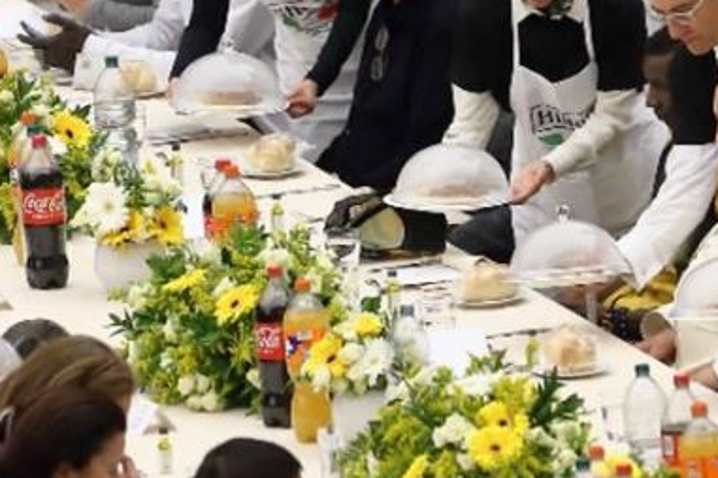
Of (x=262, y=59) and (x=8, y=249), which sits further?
(x=262, y=59)

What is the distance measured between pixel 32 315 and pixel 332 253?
0.64 meters

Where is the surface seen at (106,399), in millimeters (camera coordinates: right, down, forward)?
(-380, 242, 10778)

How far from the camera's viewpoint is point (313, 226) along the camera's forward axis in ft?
50.3

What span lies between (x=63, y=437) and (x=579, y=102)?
5.89 m

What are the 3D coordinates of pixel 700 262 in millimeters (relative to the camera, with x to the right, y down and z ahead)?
(594, 41, 12468)

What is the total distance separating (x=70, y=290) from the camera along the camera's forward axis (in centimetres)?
1484

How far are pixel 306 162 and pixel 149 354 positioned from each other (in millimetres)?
3489

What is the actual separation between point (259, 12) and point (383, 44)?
0.98 m

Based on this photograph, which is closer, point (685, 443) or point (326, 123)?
point (685, 443)

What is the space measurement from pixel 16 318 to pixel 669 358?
1.34m

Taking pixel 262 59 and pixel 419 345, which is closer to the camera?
pixel 419 345

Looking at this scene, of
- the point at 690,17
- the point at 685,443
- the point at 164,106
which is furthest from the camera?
the point at 164,106

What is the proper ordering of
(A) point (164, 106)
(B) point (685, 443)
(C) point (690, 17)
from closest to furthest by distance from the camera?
(B) point (685, 443) < (C) point (690, 17) < (A) point (164, 106)

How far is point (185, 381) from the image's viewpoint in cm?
1322

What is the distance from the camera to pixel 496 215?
16.9m

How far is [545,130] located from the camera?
16.5 meters

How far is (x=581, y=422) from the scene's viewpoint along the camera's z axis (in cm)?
1193

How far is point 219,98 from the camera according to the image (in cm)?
1556

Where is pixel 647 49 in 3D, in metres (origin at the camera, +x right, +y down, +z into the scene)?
(0.70, -0.46, 17.35)

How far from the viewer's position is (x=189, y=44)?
18.0 meters

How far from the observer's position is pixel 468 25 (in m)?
16.3

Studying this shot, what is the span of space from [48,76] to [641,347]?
10.8ft
